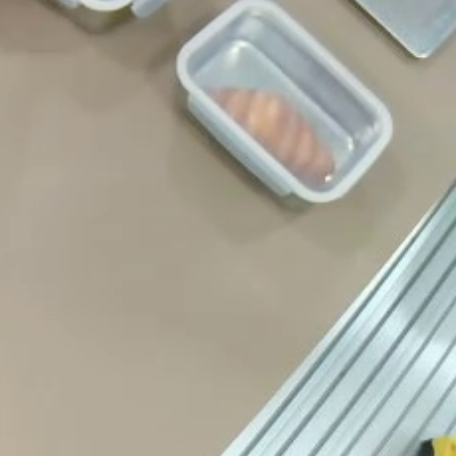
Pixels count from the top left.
[request] Considering the gripper fingers open to 100 mm, is the container @ (250, 50) too wide to fit between them?
[reply] yes
[request] Along the camera's axes, how far is it from the container @ (250, 50) to the golden croissant-shaped bread @ (262, 112) in each of left/right, up/down and forward/back? Answer in millimeters.
[reply] 5 mm to the right / 77 mm down / 50 mm back
